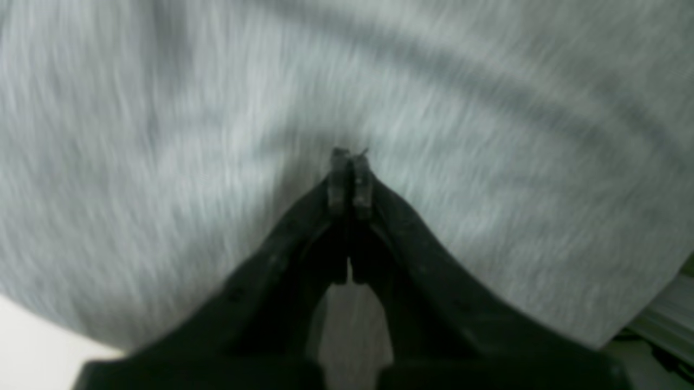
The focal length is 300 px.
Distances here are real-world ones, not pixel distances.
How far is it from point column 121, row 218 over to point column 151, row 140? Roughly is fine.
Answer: 4 cm
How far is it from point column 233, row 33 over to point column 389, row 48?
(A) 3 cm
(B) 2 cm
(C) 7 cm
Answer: C
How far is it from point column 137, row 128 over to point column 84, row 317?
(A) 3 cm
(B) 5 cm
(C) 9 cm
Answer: C
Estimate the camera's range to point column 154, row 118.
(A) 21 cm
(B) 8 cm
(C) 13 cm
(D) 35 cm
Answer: C
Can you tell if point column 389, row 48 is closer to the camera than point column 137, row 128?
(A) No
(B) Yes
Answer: A
